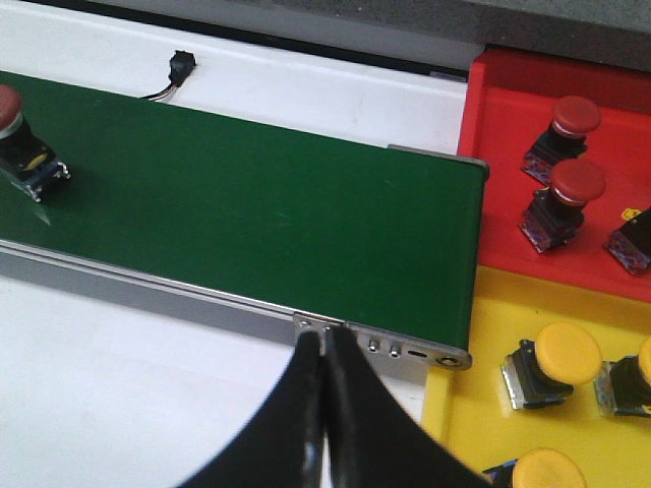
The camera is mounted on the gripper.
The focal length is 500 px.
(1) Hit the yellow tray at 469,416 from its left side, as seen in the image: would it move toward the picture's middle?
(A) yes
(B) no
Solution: B
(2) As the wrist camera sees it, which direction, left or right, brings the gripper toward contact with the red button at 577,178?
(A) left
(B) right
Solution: B
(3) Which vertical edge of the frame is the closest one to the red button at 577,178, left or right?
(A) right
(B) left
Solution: A
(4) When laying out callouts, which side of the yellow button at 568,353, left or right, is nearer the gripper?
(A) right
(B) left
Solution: B
